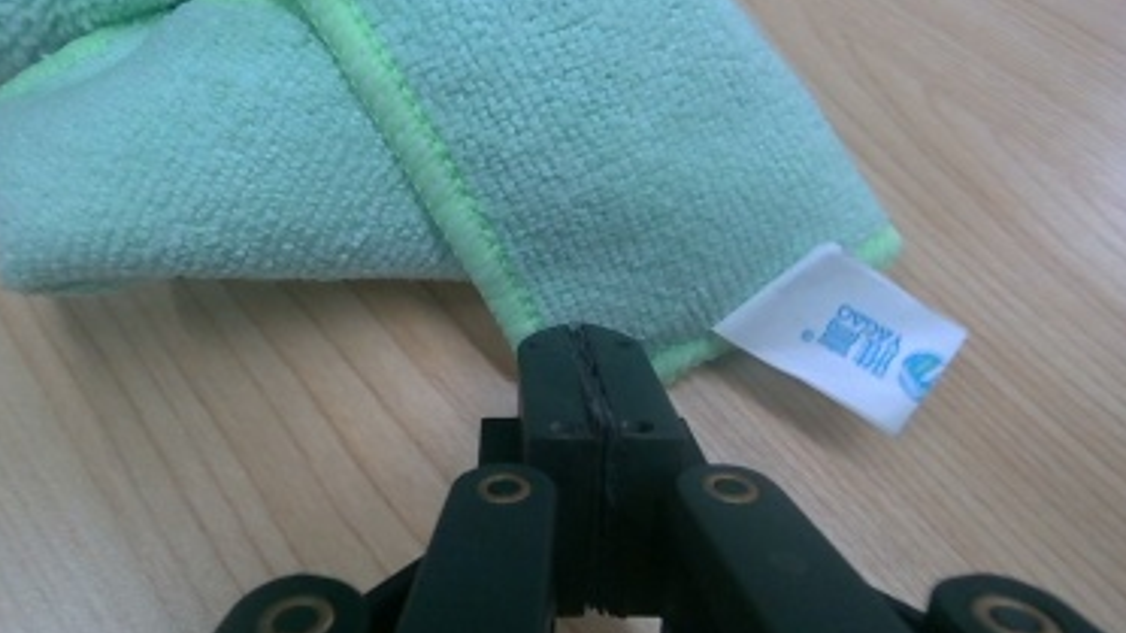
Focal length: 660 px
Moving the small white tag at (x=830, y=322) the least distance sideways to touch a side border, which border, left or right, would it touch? Right
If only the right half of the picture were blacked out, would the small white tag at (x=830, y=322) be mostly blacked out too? Yes
